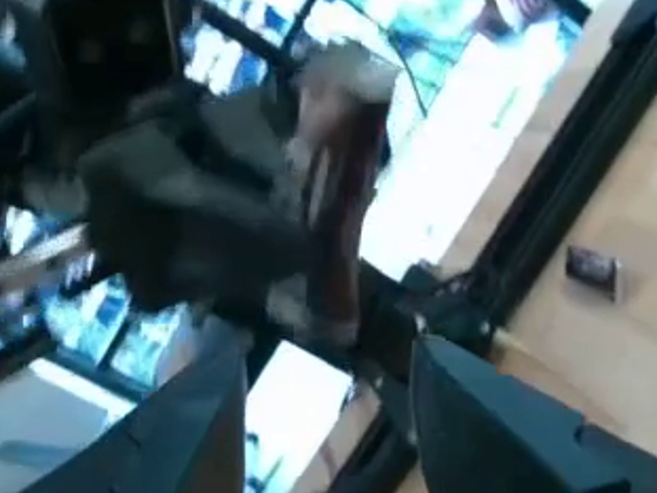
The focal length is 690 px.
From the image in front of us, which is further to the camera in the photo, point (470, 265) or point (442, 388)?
point (470, 265)

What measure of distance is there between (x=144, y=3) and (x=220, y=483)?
7.75 inches

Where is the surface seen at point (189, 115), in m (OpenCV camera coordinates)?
(-0.049, -0.046, 0.238)

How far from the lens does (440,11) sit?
3.39 meters

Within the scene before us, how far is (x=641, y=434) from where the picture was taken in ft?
1.36

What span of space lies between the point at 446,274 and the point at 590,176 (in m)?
0.18

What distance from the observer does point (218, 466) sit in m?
0.08

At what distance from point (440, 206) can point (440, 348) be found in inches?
117.74

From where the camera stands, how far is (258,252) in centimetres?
18.3

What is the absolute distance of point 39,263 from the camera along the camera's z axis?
0.673 feet

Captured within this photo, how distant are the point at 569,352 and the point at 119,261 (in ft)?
1.27

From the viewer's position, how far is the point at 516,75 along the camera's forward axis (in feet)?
10.19

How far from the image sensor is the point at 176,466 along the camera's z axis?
0.209 feet

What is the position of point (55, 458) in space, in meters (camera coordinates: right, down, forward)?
(-1.276, 0.988, 3.093)

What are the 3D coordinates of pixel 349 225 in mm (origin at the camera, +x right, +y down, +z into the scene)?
(5, -5, 172)

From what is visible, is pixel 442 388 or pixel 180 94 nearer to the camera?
pixel 442 388

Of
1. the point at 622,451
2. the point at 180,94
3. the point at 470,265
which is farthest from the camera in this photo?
the point at 470,265

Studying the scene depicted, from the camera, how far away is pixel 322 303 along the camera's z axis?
0.18m

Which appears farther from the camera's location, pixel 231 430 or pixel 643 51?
pixel 643 51

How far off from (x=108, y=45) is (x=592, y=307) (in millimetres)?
400

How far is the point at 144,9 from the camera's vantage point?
23.3 cm

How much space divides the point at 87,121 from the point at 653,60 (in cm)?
49.6

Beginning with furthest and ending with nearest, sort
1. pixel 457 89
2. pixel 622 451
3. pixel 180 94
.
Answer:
pixel 457 89
pixel 180 94
pixel 622 451
